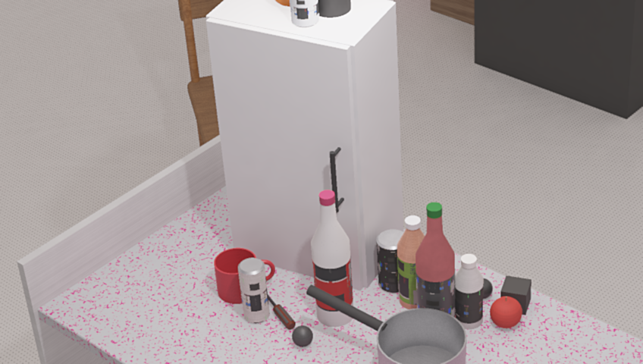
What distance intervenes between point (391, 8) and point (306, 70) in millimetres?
211

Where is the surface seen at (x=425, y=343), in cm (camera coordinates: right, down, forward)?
(20.3, 31.8, 281.4)

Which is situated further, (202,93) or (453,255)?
(202,93)

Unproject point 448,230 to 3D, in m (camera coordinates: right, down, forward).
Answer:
(0.396, 0.150, 4.462)

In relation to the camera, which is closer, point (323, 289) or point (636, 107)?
point (323, 289)

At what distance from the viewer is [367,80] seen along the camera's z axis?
107.78 inches

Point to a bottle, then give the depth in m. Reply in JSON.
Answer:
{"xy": [468, 293], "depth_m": 2.801}

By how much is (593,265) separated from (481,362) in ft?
5.203

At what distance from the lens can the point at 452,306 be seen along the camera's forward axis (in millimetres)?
2799

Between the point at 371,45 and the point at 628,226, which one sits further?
the point at 628,226

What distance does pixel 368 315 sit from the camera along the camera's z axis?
2751mm

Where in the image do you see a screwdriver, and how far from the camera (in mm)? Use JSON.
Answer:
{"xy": [283, 315], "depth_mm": 2893}

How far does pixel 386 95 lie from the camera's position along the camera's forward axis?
2838 millimetres

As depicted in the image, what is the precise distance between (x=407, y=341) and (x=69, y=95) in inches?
109.23

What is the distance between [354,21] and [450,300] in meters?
0.570

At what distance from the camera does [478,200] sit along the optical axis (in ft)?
15.026

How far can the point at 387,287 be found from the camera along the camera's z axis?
2.949 meters

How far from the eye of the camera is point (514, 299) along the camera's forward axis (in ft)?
9.320

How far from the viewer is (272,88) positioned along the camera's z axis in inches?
109.44
